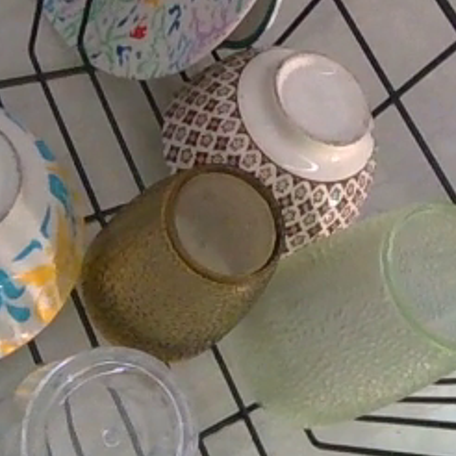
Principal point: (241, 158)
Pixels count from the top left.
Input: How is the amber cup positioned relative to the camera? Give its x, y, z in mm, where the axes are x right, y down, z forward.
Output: (-22, 38, 260)
